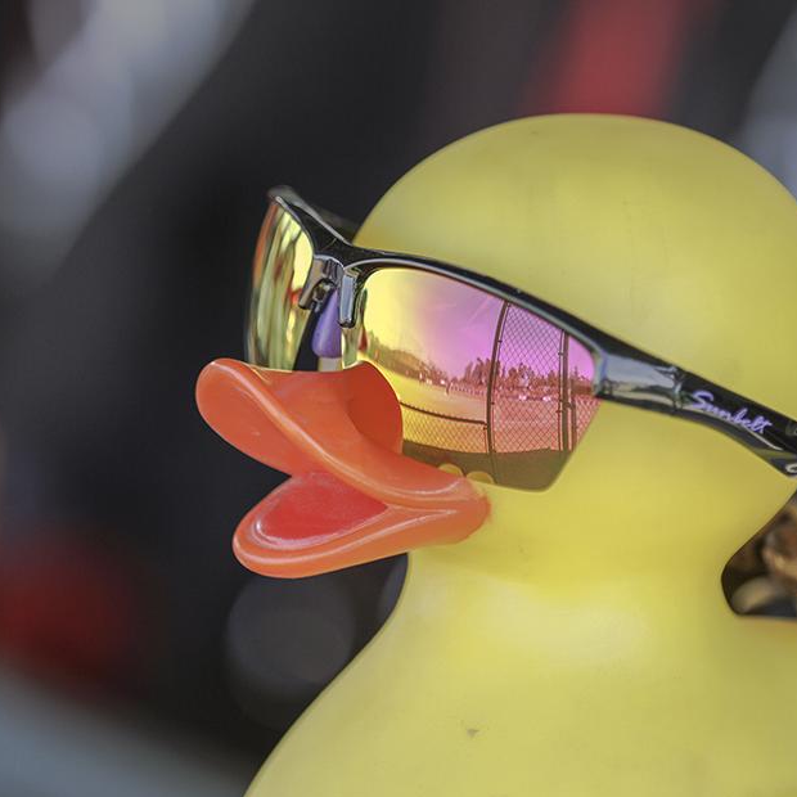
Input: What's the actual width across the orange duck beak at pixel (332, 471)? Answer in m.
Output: roughly 0.069 m
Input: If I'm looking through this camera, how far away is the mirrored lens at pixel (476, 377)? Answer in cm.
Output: roughly 55.9 cm
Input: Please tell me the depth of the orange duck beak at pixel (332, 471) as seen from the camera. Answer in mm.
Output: roughly 566 mm
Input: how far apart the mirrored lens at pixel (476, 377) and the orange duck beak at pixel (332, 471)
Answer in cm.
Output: roughly 4.0 cm
